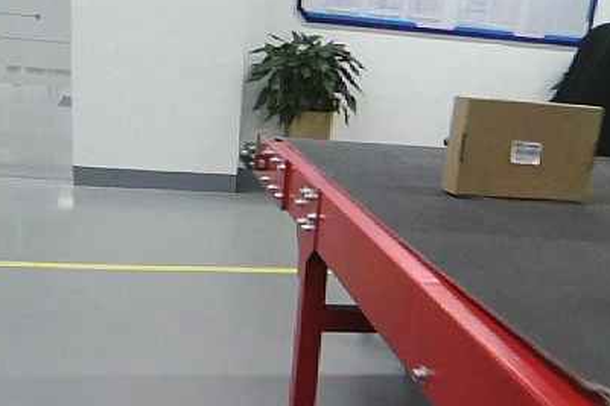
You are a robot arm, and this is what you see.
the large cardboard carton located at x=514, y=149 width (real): 12.6 cm
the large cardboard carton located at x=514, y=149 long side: 19.5 cm
